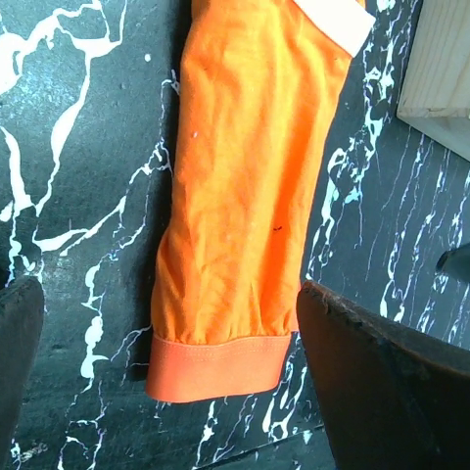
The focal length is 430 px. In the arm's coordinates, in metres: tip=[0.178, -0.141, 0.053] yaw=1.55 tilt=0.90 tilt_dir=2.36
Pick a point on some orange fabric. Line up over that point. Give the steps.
Orange fabric: at (264, 66)
Spot straight below the gripper: (104, 260)
Error right in the image ≈ 0.071 m
Error up in the image ≈ 0.081 m
Image right, in the arm's axes = (cos(yaw), sin(yaw)) = (cos(1.55), sin(1.55)) = (0.021, 1.000)
Image up, in the arm's axes = (-sin(yaw), cos(yaw)) = (-1.000, 0.021)
Move = error right · image right + error up · image up = 0.071 · (0.021, 1.000) + 0.081 · (-1.000, 0.021) = (-0.080, 0.073) m
Goal = tip + move = (0.178, -0.141) + (-0.080, 0.073) = (0.098, -0.068) m
Distance to move = √((-0.080)² + 0.073²) = 0.108 m
Lined up before moving (within 0.02 m)? 0.108 ≥ 0.02, so no
